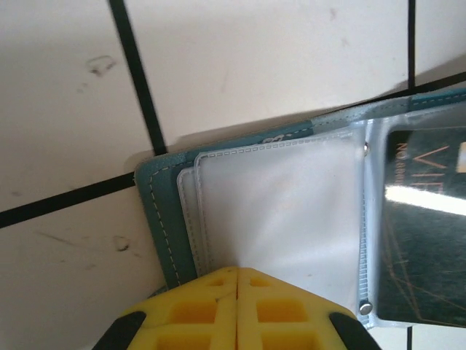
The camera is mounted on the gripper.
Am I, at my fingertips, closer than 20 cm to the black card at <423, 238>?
Yep

